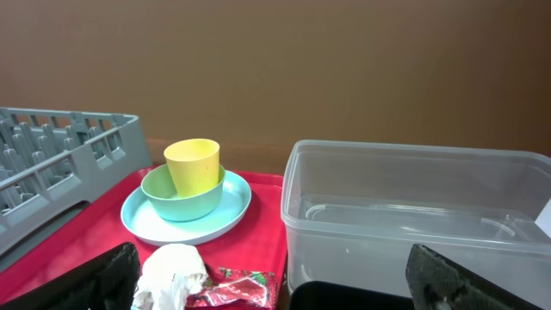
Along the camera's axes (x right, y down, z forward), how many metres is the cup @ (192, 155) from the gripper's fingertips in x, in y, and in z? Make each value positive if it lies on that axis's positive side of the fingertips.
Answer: (-0.114, -0.033, 0.303)
